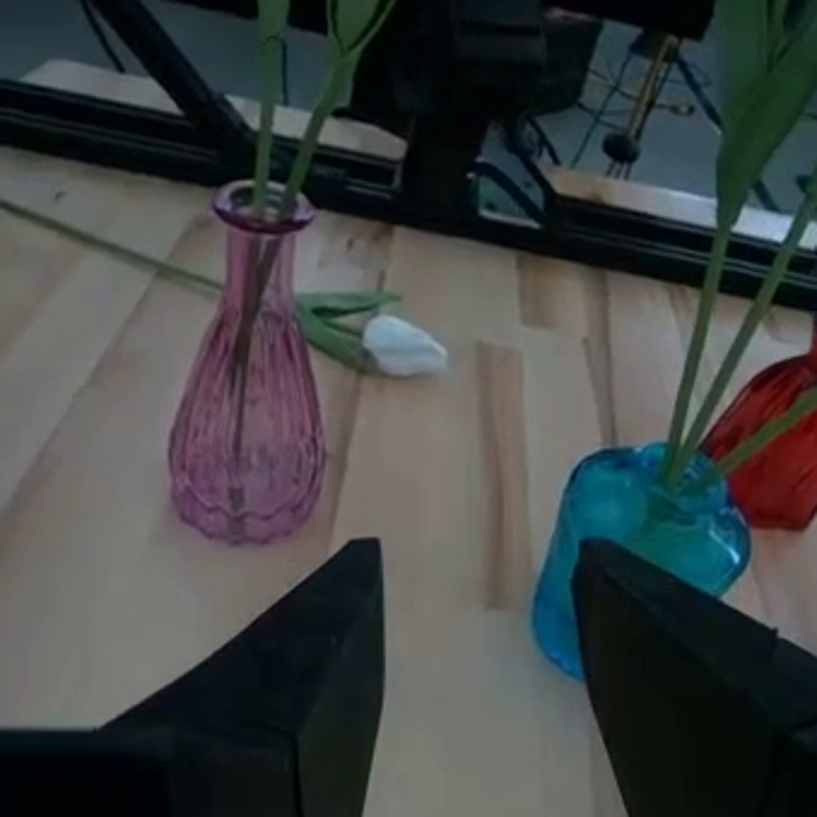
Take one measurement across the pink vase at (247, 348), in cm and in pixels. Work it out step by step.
Real size ≈ 14.6 cm
Edge pixels: (247, 181), (247, 541)
Size in pixels = 541 - 181 = 360 px
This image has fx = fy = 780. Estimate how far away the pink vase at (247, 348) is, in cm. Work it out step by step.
Depth = focal length * real size / size in pixels = 780 * 14.6 / 360 = 31.6 cm
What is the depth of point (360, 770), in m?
0.085
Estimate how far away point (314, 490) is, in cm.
34.5
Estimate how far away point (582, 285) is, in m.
0.556
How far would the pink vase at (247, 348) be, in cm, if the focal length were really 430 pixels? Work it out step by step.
Depth = focal length * real size / size in pixels = 430 * 14.6 / 360 = 17.4 cm
